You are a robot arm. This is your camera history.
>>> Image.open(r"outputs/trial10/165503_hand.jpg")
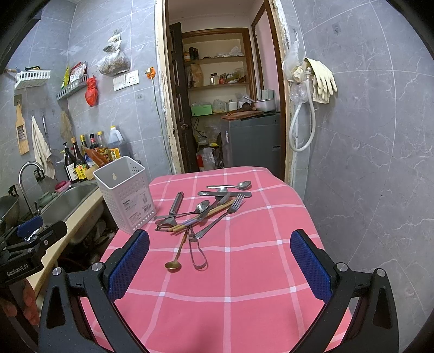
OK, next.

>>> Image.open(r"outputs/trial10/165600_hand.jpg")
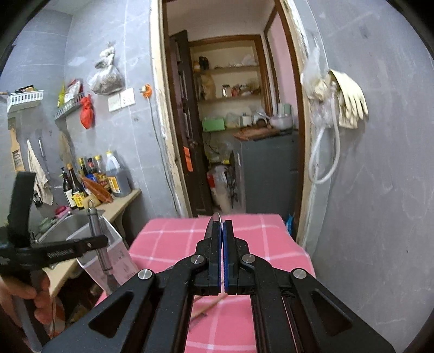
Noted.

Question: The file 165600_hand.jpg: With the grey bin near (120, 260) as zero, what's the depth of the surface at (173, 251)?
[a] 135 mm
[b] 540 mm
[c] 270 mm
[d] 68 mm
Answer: a

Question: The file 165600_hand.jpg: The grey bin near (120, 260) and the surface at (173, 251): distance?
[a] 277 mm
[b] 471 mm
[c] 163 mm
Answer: c

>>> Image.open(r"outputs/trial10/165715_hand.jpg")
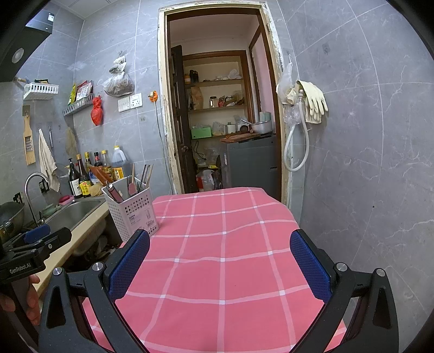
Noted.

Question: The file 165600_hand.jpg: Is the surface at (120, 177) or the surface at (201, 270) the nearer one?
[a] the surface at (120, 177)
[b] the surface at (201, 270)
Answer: b

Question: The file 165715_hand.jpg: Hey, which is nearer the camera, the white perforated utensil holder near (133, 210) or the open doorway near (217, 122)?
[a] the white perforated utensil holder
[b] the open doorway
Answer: a

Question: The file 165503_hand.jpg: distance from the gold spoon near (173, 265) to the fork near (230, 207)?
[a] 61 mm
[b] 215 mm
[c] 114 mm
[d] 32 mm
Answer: b

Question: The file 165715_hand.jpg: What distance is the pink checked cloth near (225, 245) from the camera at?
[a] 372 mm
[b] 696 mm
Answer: a

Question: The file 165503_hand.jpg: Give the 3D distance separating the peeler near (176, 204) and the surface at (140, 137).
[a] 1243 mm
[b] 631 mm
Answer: b

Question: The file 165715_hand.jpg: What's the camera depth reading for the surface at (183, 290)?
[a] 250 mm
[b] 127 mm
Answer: a

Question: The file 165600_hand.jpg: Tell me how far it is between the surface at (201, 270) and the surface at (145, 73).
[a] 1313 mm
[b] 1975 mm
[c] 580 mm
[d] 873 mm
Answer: d

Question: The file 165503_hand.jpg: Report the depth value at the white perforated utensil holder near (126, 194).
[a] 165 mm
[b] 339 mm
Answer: b

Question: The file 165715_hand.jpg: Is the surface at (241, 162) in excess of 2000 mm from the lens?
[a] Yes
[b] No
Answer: b

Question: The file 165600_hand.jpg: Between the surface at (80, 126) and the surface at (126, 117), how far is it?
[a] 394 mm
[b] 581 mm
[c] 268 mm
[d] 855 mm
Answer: a

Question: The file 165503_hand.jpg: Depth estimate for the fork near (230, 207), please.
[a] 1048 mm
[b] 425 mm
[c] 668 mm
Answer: b

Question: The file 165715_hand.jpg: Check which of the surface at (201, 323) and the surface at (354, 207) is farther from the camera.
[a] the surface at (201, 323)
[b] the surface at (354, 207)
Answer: b

